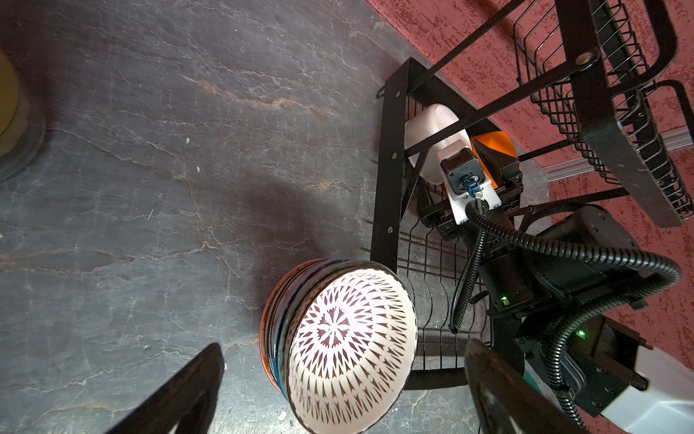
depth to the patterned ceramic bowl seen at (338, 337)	22.0 centimeters.
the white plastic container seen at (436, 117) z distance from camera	35.2 centimeters.
